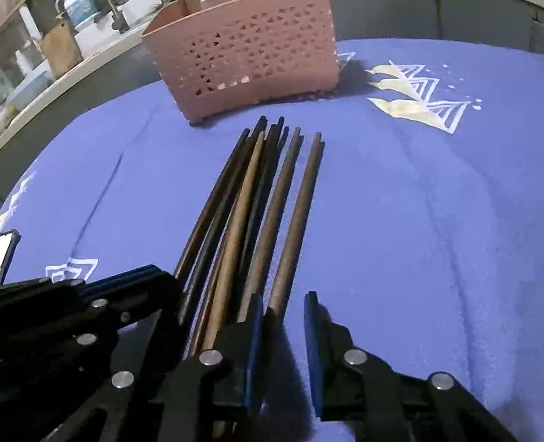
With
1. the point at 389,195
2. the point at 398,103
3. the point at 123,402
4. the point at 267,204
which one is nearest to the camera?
the point at 123,402

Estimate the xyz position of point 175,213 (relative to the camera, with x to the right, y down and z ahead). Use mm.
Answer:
(-67, -6, 193)

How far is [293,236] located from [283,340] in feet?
0.179

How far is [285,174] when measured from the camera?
0.181 m

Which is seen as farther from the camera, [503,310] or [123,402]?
[503,310]

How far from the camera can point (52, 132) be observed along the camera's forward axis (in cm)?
75.0

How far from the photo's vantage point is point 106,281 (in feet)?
0.403

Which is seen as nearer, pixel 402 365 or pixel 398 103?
pixel 402 365

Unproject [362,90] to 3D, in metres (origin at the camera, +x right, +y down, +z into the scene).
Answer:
(0.080, -0.119, 0.230)

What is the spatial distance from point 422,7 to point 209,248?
928 mm

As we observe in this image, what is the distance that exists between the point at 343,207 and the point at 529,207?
0.384 feet

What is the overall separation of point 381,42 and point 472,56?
0.415 feet

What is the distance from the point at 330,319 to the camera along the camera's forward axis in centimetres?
12.1

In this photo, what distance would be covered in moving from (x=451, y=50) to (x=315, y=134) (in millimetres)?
265

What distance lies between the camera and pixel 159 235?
185mm

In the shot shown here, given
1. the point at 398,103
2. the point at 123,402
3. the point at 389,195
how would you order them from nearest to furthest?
the point at 123,402, the point at 389,195, the point at 398,103

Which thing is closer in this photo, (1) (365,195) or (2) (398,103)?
(1) (365,195)

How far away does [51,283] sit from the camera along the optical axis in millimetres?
119

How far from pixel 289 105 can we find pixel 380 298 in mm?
184

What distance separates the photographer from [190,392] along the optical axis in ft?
0.198

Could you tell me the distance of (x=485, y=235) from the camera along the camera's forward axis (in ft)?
0.387

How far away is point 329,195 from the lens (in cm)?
16.4

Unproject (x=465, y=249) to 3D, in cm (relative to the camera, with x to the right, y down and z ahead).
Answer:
(9.5, 1.3, 11.8)
